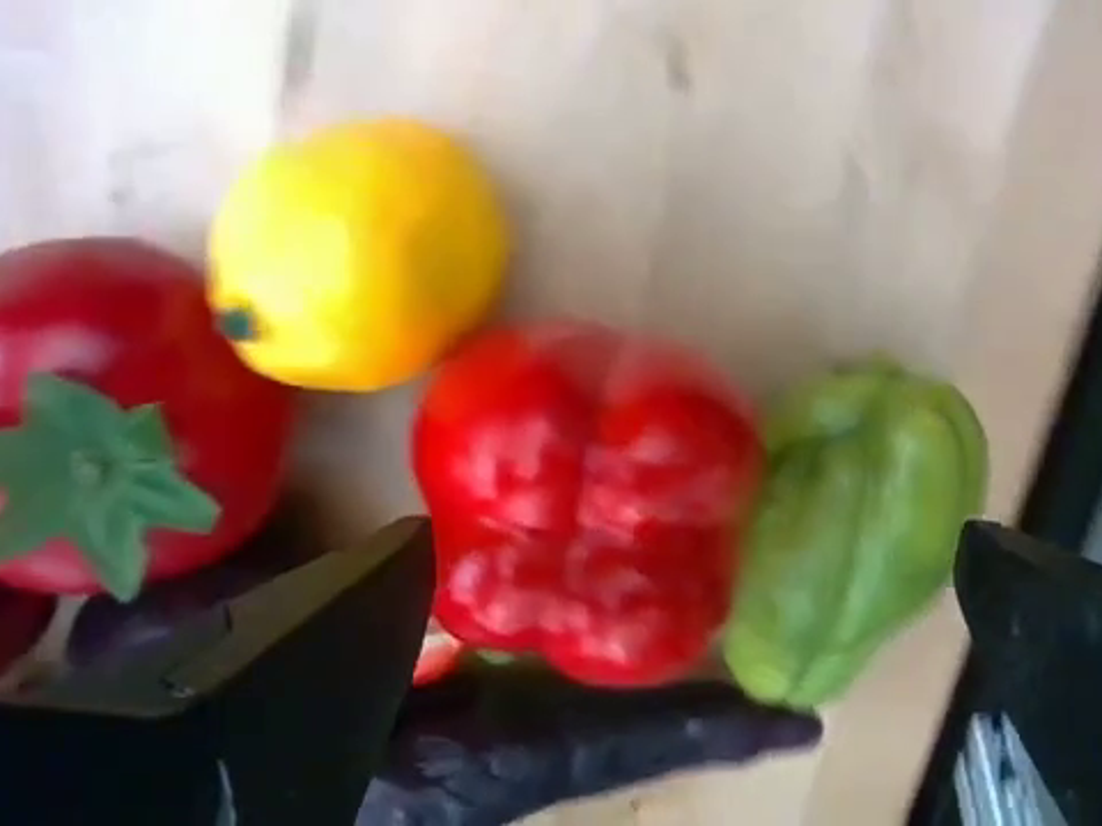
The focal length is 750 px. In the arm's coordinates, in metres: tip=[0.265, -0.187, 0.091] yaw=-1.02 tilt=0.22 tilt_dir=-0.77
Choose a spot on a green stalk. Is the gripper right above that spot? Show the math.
Green stalk: at (70, 439)
Spot straight below the gripper: (620, 472)
Error right in the image: about -0.097 m
Error up in the image: about 0.010 m
Image right, in the arm's axes = (cos(yaw), sin(yaw)) = (cos(-1.02), sin(-1.02)) = (0.523, -0.852)
Image up, in the arm's axes = (-sin(yaw), cos(yaw)) = (0.852, 0.523)
Move = error right * image right + error up * image up = -0.097 * (0.523, -0.852) + 0.010 * (0.852, 0.523) = (-0.042, 0.088) m
New position = tip + move = (0.265, -0.187) + (-0.042, 0.088) = (0.223, -0.099) m
Distance to move = sqrt((-0.042)^2 + 0.088^2) = 0.098 m
Lined up (within 0.02 m)? 0.098 >= 0.02, so no
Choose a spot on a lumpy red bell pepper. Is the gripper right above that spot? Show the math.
Lumpy red bell pepper: at (581, 533)
Spot straight below the gripper: (620, 472)
Error right in the image: about -0.007 m
Error up in the image: about -0.013 m
Image right, in the arm's axes = (cos(yaw), sin(yaw)) = (cos(-1.02), sin(-1.02)) = (0.523, -0.852)
Image up, in the arm's axes = (-sin(yaw), cos(yaw)) = (0.852, 0.523)
Move = error right * image right + error up * image up = -0.007 * (0.523, -0.852) + (-0.013) * (0.852, 0.523) = (-0.015, -0.001) m
New position = tip + move = (0.265, -0.187) + (-0.015, -0.001) = (0.250, -0.188) m
Distance to move = sqrt((-0.015)^2 + (-0.001)^2) = 0.015 m
Lined up (within 0.02 m)? 0.015 < 0.02, so yes
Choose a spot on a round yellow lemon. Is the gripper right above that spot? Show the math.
Round yellow lemon: at (354, 248)
Spot straight below the gripper: (620, 472)
Error right in the image: about -0.046 m
Error up in the image: about 0.041 m
Image right, in the arm's axes = (cos(yaw), sin(yaw)) = (cos(-1.02), sin(-1.02)) = (0.523, -0.852)
Image up, in the arm's axes = (-sin(yaw), cos(yaw)) = (0.852, 0.523)
Move = error right * image right + error up * image up = -0.046 * (0.523, -0.852) + 0.041 * (0.852, 0.523) = (0.011, 0.061) m
New position = tip + move = (0.265, -0.187) + (0.011, 0.061) = (0.276, -0.126) m
Distance to move = sqrt(0.011^2 + 0.061^2) = 0.062 m
Lined up (within 0.02 m)? 0.062 >= 0.02, so no
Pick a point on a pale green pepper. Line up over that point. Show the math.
Pale green pepper: at (857, 528)
Spot straight below the gripper: (620, 472)
Error right in the image: about 0.068 m
Error up in the image: about -0.030 m
Image right, in the arm's axes = (cos(yaw), sin(yaw)) = (cos(-1.02), sin(-1.02)) = (0.523, -0.852)
Image up, in the arm's axes = (-sin(yaw), cos(yaw)) = (0.852, 0.523)
Move = error right * image right + error up * image up = 0.068 * (0.523, -0.852) + (-0.030) * (0.852, 0.523) = (0.010, -0.074) m
New position = tip + move = (0.265, -0.187) + (0.010, -0.074) = (0.275, -0.261) m
Distance to move = sqrt(0.010^2 + (-0.074)^2) = 0.075 m
Lined up before the move (within 0.02 m)? 0.075 >= 0.02, so no
